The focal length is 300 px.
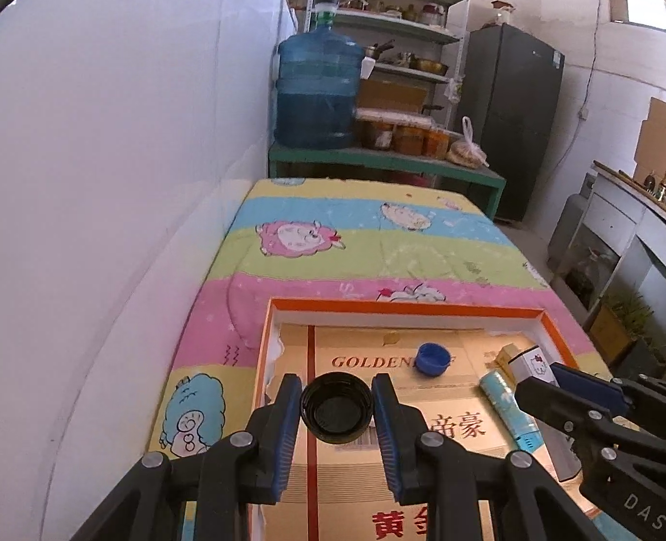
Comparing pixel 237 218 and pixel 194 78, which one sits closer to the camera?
pixel 194 78

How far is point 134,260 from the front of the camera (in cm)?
18.3

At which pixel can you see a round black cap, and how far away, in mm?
(335, 409), 108 mm

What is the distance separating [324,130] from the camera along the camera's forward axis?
2.803ft

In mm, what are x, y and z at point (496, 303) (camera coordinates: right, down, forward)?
(204, 37, 331)

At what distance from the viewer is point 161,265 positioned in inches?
8.97

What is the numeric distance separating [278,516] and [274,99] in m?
0.990

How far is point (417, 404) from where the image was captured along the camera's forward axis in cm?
20.7

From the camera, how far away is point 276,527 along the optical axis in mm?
127

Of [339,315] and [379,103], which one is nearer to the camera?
[339,315]

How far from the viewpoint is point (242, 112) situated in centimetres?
47.2

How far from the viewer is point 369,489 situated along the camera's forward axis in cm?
15.2

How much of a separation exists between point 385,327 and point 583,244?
4.817 feet

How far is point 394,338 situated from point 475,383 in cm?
8.6

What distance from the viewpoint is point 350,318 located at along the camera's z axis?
26.9 centimetres

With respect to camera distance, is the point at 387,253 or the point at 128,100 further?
the point at 387,253

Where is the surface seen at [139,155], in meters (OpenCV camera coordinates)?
(-0.142, -0.090, 0.177)

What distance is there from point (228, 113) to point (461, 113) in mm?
1956
